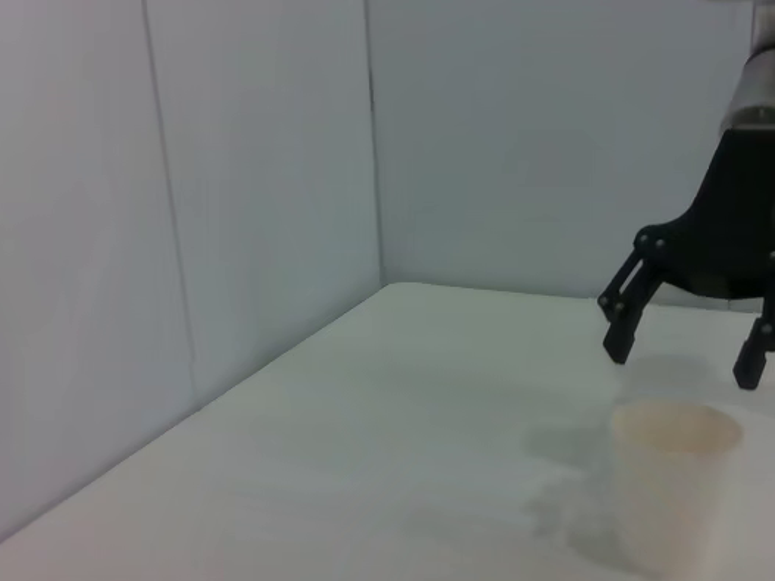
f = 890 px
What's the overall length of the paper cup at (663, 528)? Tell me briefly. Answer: around 95 mm
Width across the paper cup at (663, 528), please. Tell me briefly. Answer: Roughly 54 mm.
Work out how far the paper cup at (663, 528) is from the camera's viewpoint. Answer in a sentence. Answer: It's about 473 mm away.
